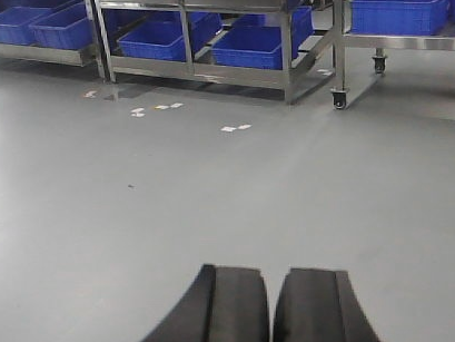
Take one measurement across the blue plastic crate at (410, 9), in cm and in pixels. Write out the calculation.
Real size ≈ 45.9 cm
Endpoints: (351, 8), (447, 10)
Apparent size = √((447 - 351)² + (10 - 8)²) = 96 px
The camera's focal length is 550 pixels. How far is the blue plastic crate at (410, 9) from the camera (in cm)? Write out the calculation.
Distance = focal length · real size / apparent size = 550 · 45.9 / 96 = 263.0 cm
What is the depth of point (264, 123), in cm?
270.2
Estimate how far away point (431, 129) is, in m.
2.48
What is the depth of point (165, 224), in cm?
190.1
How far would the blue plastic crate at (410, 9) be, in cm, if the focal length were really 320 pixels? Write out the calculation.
Distance = focal length · real size / apparent size = 320 · 45.9 / 96 = 153.0 cm
